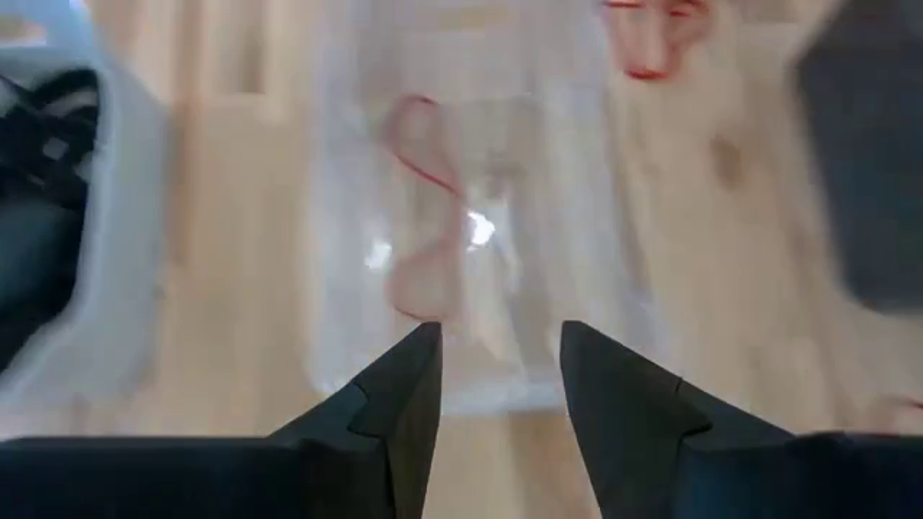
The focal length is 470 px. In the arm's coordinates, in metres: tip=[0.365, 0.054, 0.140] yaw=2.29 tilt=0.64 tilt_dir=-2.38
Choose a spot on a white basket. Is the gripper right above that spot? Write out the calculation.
White basket: at (81, 358)
Going straight down, the gripper lands at: (493, 377)
Gap right in the picture ≈ -0.183 m
Gap up in the picture ≈ 0.005 m
Picture right, in the arm's axes = (cos(yaw), sin(yaw)) = (cos(2.29), sin(2.29)) = (-0.659, 0.752)
Picture up, in the arm's axes = (-sin(yaw), cos(yaw)) = (-0.752, -0.659)
Move = gap right * picture right + gap up * picture up = -0.183 * (-0.659, 0.752) + 0.005 * (-0.752, -0.659) = (0.117, -0.141) m
Goal = tip + move = (0.365, 0.054) + (0.117, -0.141) = (0.482, -0.087) m
Distance to move = sqrt(0.117^2 + (-0.141)^2) = 0.183 m
Lined up (within 0.02 m)? 0.183 >= 0.02, so no
